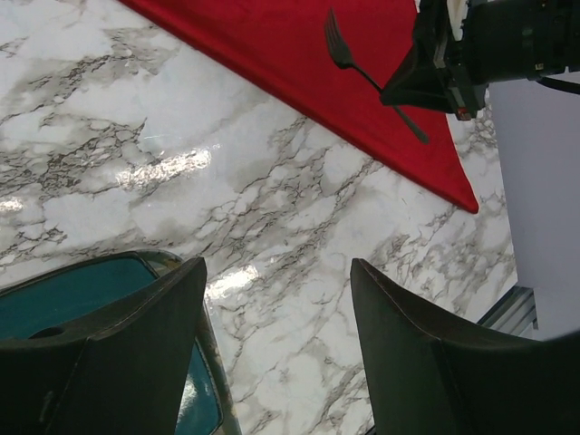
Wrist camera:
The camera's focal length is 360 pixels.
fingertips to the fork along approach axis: 24.6 centimeters
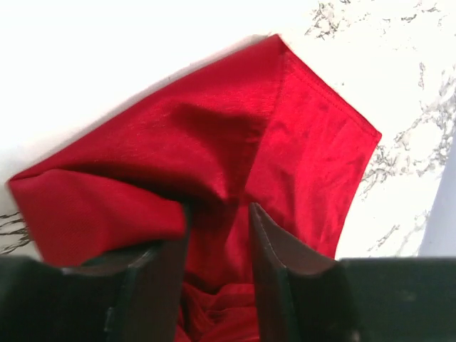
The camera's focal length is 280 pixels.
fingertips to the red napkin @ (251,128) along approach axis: 3.9 centimeters
